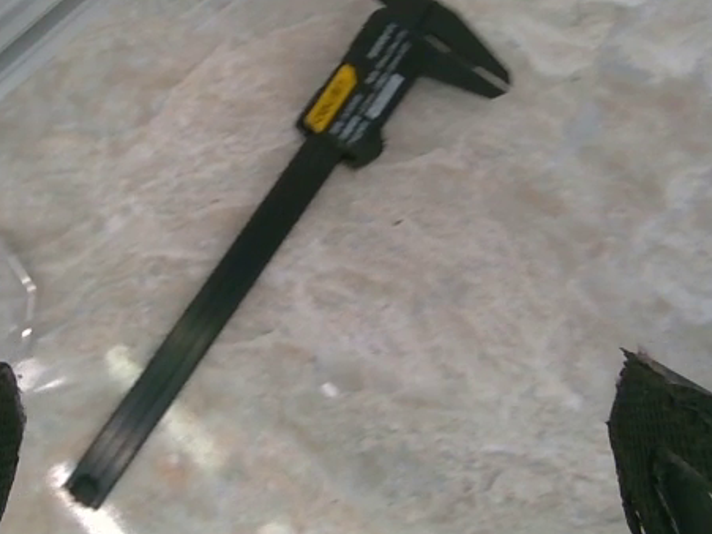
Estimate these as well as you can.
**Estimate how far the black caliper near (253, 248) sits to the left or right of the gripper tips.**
The lateral offset of the black caliper near (253, 248) from the gripper fingertips is 24 millimeters left.

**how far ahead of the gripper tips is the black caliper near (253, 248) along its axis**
The forward offset of the black caliper near (253, 248) from the gripper's fingertips along the gripper's pointing direction is 131 millimeters.

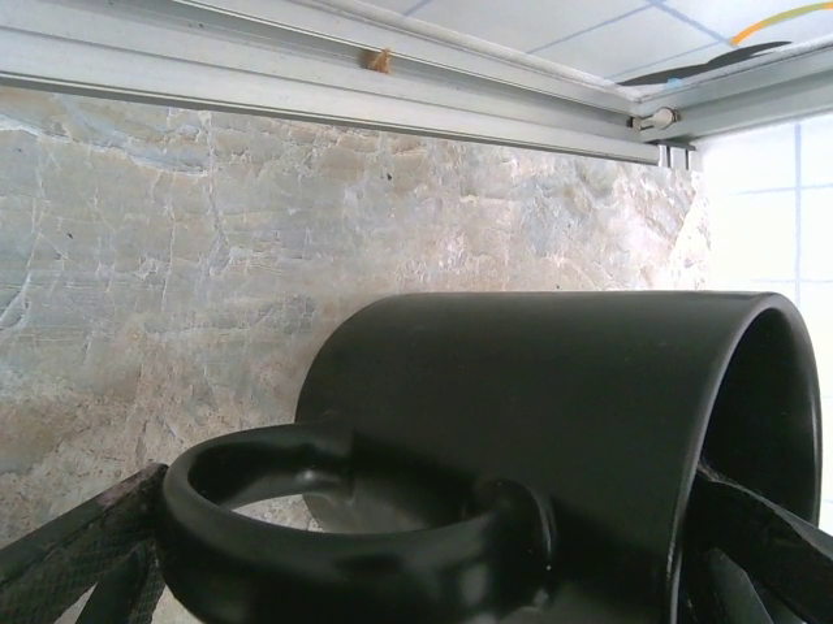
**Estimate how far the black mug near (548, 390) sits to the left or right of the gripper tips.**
The lateral offset of the black mug near (548, 390) from the gripper fingertips is 21 millimeters right.

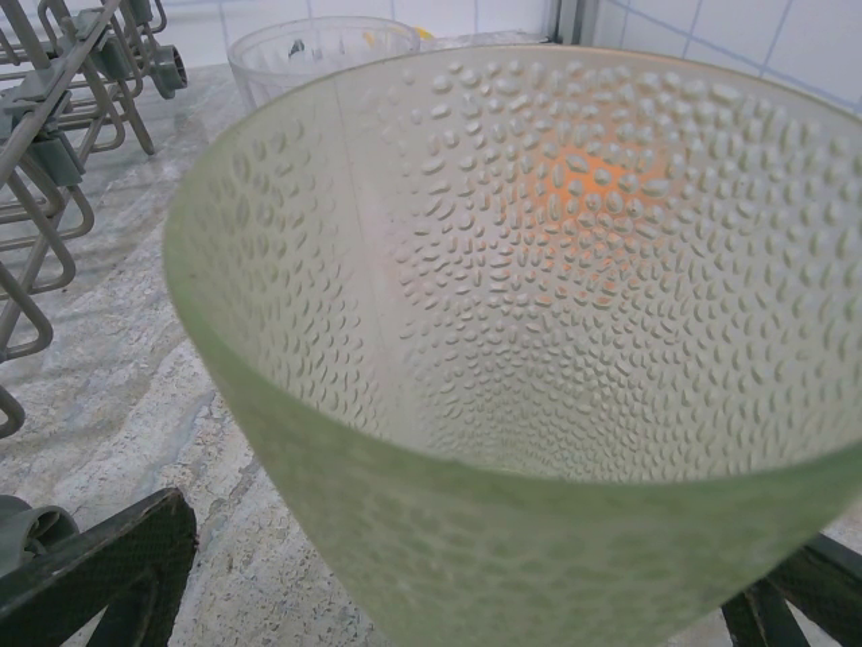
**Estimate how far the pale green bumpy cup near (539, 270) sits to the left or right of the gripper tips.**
The lateral offset of the pale green bumpy cup near (539, 270) from the gripper fingertips is 24 millimeters right.

